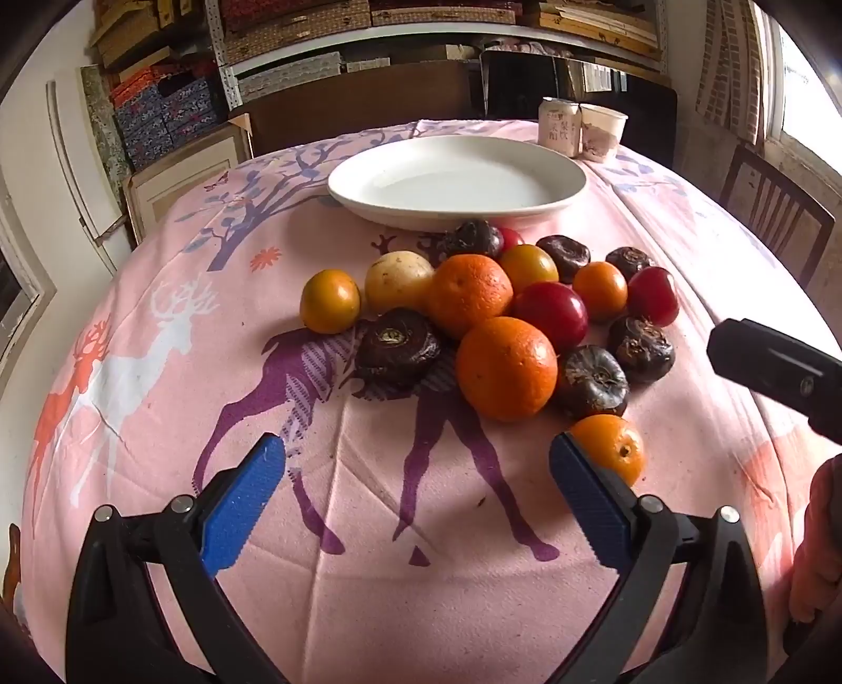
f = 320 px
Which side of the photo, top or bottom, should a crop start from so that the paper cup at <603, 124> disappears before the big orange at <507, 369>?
top
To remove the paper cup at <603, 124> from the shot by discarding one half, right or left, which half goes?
right
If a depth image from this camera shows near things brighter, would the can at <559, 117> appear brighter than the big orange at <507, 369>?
no
